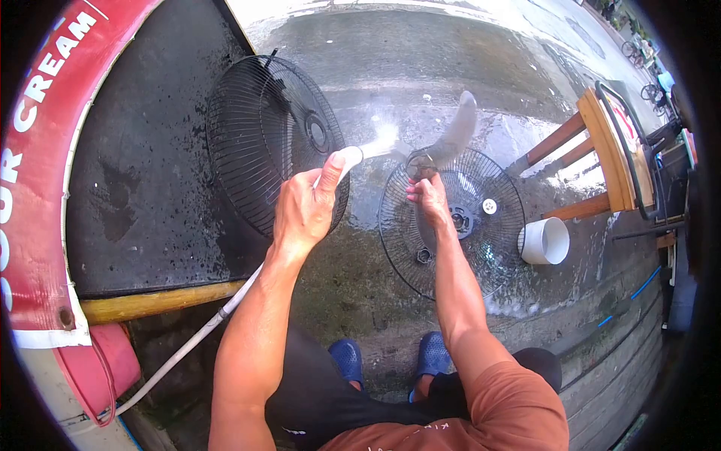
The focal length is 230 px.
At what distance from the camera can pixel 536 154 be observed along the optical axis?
2.317 feet

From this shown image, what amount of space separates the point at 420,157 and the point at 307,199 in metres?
0.36

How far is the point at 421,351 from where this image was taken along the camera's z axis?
61.1cm

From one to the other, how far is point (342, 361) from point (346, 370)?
1.18 inches

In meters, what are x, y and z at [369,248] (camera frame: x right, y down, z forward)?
(0.060, 0.078, 0.713)

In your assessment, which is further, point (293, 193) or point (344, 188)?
point (344, 188)

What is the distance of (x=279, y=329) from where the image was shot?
25.2 centimetres

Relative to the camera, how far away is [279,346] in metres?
0.25

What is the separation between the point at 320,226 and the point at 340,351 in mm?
507

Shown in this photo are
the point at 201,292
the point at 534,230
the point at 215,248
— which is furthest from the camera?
the point at 534,230

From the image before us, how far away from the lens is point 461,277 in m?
0.40

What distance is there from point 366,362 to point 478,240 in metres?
0.54

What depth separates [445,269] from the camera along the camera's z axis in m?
0.42

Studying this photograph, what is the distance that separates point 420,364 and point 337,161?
2.092ft

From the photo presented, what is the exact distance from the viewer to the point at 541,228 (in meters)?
0.52

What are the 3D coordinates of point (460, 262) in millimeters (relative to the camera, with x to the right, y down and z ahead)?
(215, 77, 412)

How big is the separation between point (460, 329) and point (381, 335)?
1.220 feet

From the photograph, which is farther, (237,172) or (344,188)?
(344,188)

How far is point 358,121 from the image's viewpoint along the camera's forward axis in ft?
2.57

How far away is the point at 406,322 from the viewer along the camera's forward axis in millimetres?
667

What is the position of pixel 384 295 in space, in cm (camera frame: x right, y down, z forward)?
(10.4, 22.5, 68.2)

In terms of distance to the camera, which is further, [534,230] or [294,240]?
[534,230]

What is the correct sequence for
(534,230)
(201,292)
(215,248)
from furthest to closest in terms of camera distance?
(534,230)
(215,248)
(201,292)
